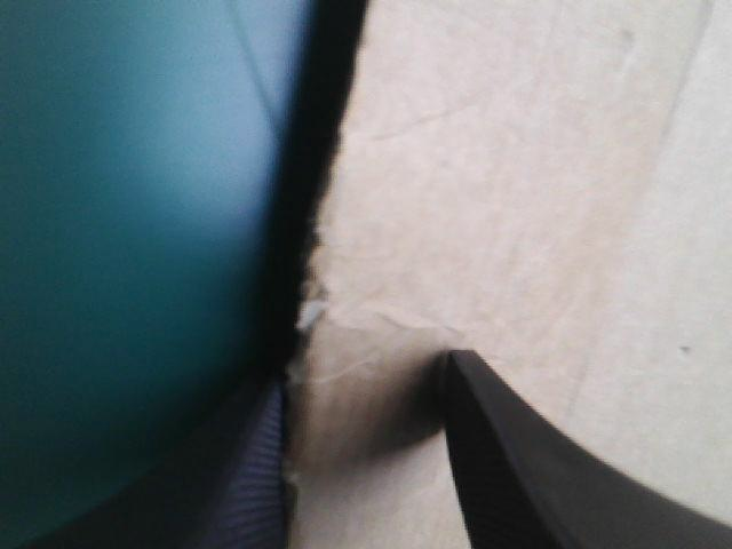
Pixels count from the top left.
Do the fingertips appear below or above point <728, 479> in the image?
Above.
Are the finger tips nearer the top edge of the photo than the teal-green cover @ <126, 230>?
No.
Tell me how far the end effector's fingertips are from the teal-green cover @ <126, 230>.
~6.0 cm.
